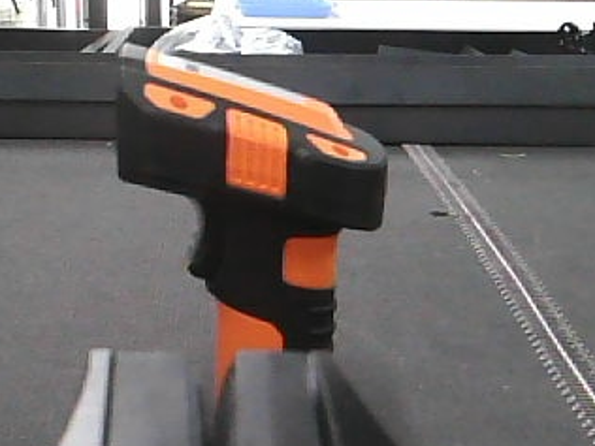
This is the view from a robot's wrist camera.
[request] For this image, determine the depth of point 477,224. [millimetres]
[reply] approx. 721 millimetres
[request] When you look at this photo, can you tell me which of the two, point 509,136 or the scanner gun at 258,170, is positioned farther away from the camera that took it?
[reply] point 509,136
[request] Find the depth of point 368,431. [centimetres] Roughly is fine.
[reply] approx. 10 centimetres
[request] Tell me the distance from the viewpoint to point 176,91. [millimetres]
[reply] approx. 301 millimetres
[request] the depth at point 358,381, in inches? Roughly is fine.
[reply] approx. 19 inches
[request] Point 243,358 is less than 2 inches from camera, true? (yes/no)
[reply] no
